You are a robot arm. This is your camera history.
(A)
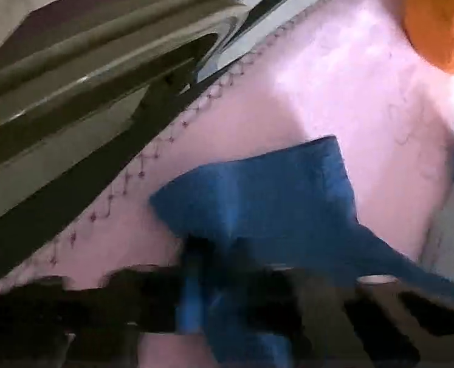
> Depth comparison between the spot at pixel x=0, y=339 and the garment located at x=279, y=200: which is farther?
the garment located at x=279, y=200
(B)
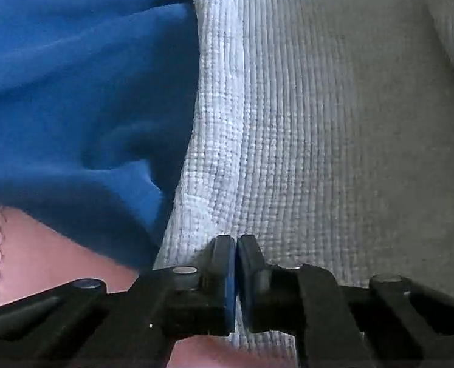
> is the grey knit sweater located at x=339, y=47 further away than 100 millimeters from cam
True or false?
true
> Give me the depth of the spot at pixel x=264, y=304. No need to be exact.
101 millimeters
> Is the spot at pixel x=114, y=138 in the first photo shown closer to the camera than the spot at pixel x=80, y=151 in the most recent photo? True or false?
true
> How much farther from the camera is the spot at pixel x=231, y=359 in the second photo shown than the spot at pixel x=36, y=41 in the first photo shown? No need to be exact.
23 millimeters
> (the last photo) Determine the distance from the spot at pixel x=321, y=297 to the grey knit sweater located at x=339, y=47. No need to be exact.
130 millimeters
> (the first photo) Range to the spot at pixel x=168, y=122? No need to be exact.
177 millimeters
